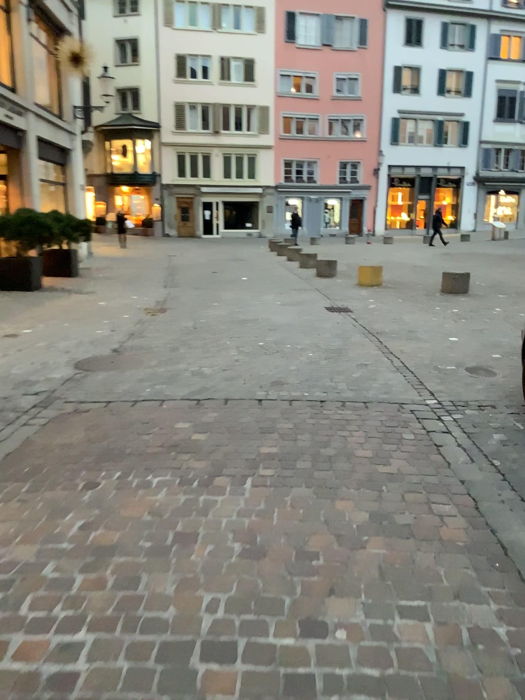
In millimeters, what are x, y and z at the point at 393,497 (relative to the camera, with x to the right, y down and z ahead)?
(653, 767, 2859)

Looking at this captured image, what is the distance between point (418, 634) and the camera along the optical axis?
189 cm

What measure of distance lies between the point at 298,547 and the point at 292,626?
499mm

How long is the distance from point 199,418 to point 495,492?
77.0 inches

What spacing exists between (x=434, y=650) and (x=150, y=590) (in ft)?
3.26

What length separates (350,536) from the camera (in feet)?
8.20

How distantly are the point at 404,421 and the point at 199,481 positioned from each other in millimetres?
1635

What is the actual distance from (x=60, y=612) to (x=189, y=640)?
0.49m

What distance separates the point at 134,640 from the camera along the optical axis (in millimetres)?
1853

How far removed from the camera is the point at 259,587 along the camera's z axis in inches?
83.4

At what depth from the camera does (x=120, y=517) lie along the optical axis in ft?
8.77

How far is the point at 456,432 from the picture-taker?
3799 millimetres

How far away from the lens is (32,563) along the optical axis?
231 centimetres

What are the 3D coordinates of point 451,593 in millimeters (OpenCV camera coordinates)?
(693, 917, 2115)

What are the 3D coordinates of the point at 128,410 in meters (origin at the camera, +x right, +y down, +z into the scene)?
(-0.97, 0.50, 4.23)

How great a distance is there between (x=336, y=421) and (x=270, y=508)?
1.35m

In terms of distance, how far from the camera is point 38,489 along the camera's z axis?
9.91 feet

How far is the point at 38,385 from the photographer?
4812mm
